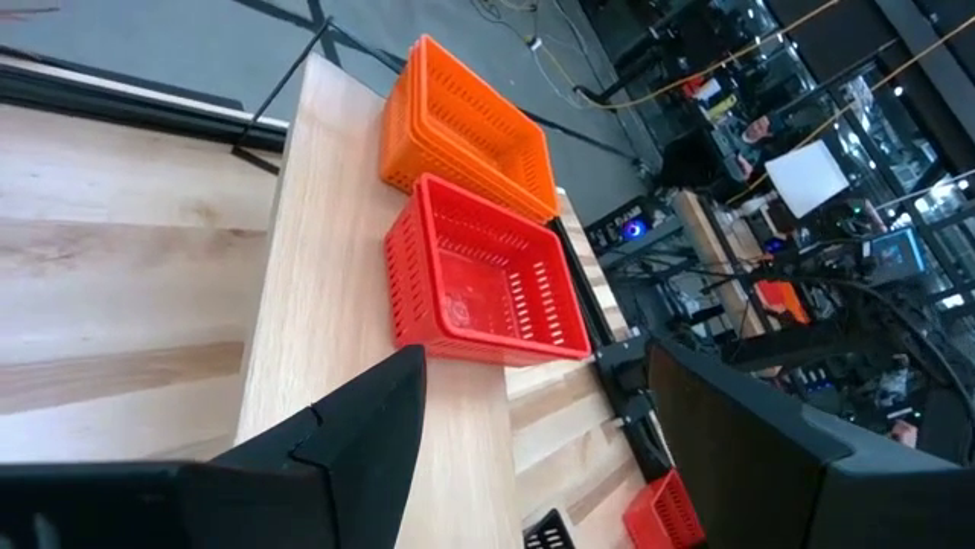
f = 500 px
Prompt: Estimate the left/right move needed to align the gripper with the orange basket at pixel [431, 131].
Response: 5.4 centimeters to the left.

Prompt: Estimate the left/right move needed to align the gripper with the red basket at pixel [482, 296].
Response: 2.0 centimeters to the left.

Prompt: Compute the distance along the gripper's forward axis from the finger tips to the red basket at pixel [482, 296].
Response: 28.2 centimeters.

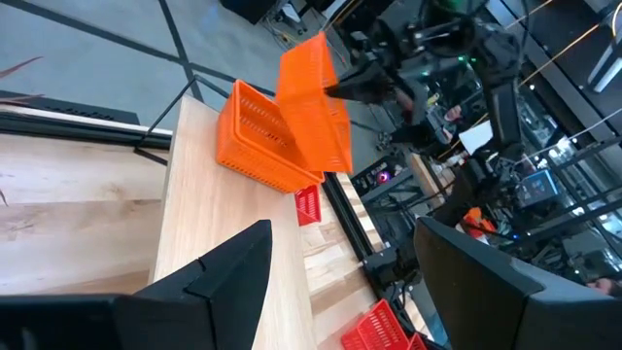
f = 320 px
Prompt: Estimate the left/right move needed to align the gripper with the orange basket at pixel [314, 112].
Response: 1.1 centimeters to the left.

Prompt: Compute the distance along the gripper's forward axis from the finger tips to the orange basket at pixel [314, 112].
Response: 29.9 centimeters.

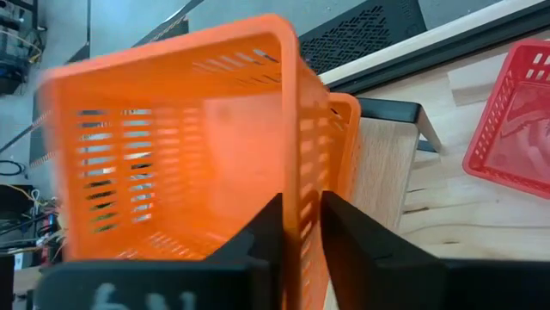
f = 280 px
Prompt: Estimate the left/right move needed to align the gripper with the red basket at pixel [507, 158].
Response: 21.2 centimeters to the right.

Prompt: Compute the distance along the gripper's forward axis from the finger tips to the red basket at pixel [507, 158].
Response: 15.1 centimeters.

